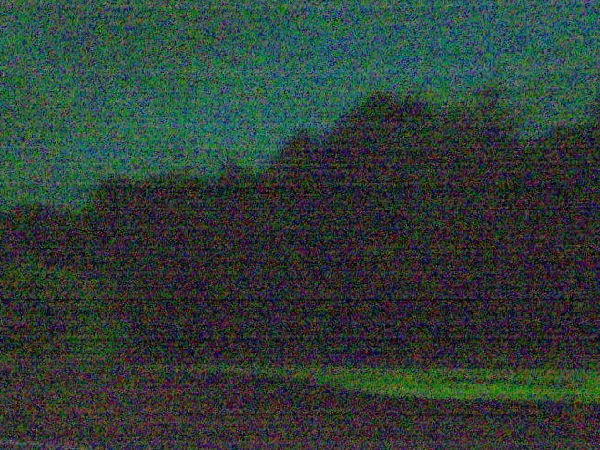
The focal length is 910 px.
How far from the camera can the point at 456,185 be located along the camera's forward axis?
59.7 meters

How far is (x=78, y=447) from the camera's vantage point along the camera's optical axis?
536 inches

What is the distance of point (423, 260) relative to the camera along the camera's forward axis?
197 ft

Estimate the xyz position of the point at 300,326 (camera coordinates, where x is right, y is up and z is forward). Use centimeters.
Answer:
(2, -834, 7642)

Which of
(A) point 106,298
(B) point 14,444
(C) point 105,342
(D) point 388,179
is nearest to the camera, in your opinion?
(B) point 14,444

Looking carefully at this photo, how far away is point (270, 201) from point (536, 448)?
211 feet

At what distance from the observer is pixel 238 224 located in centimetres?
7427

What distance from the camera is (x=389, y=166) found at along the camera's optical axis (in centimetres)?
6902

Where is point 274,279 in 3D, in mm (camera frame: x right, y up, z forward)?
(-1975, -4090, 70203)

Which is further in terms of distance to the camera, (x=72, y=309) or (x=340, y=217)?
(x=340, y=217)

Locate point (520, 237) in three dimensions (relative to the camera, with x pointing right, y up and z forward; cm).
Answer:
(1384, -82, 5829)

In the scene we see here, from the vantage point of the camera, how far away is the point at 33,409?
16.1 metres

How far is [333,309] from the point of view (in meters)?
68.2

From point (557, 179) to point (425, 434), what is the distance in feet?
164

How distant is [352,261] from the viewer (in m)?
70.2

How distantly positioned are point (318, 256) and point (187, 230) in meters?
11.7

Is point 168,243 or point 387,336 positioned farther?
point 168,243

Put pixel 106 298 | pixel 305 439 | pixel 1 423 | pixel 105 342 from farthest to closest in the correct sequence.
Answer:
pixel 106 298 > pixel 105 342 > pixel 1 423 > pixel 305 439

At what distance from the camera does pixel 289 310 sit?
68.5 m

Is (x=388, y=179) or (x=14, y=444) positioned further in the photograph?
(x=388, y=179)

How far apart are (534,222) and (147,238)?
32.1 m

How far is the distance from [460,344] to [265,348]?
16.6 m

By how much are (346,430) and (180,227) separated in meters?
67.5
